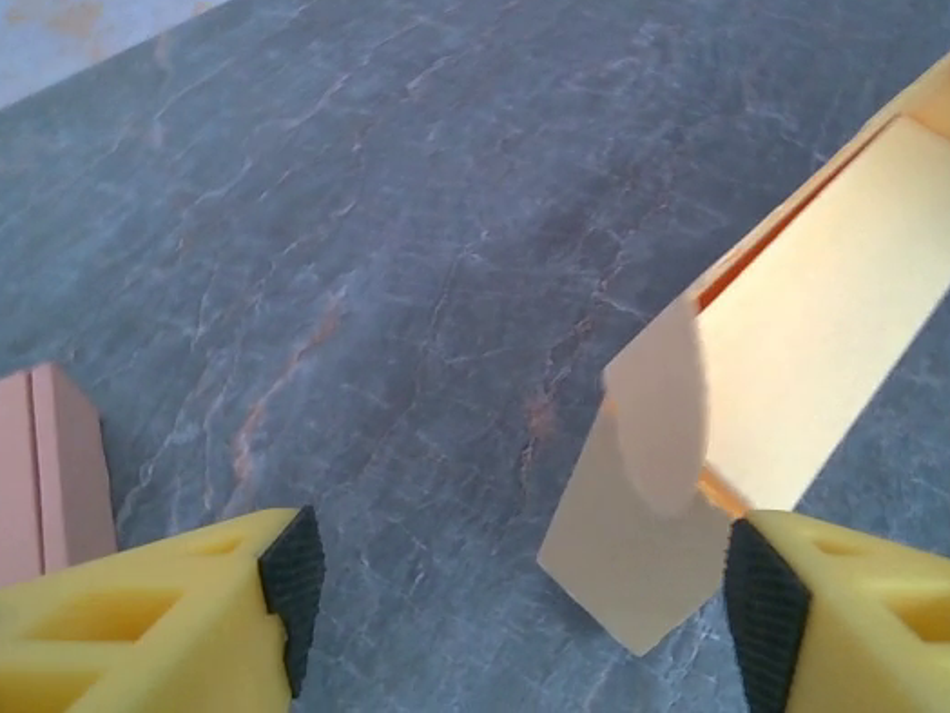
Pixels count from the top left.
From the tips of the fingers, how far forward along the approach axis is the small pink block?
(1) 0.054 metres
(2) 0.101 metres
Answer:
2
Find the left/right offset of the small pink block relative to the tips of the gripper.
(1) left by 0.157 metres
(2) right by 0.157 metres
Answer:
1
